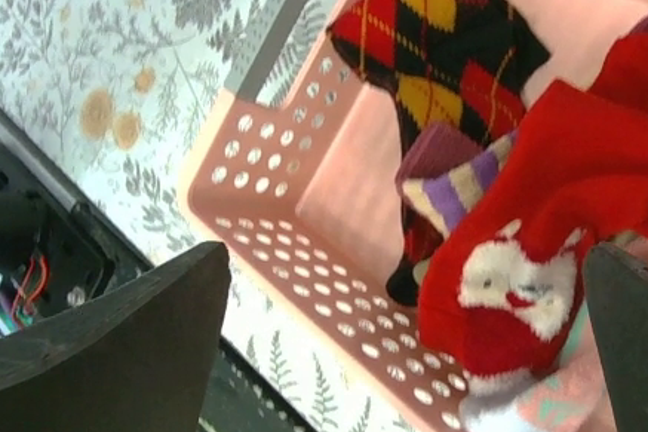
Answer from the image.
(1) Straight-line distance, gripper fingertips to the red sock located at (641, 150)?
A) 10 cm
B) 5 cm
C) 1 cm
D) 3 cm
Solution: A)
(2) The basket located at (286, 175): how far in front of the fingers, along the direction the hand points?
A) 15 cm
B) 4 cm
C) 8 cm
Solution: A)
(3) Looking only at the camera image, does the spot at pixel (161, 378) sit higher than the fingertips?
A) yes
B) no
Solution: B)
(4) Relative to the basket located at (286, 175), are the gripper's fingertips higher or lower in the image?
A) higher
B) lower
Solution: B)
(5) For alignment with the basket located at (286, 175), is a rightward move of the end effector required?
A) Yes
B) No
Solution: B)
